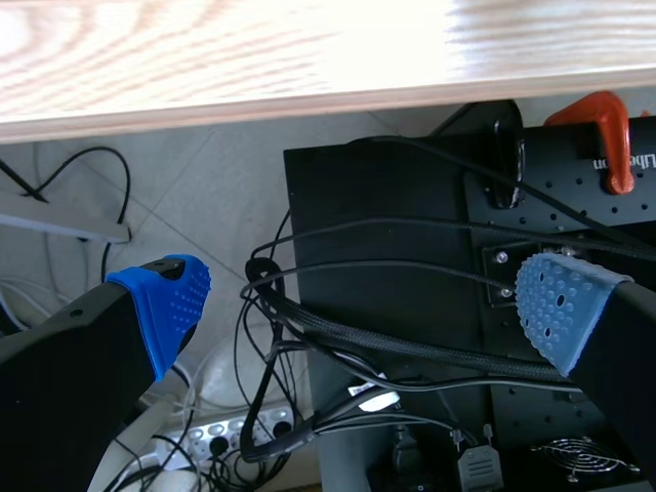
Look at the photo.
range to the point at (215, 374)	88.1 centimeters
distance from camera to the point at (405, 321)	37.0 centimeters
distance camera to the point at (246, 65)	12.8 centimeters
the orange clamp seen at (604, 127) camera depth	37.2 centimeters
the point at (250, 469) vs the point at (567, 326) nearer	the point at (567, 326)
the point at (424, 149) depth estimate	34.0 centimeters
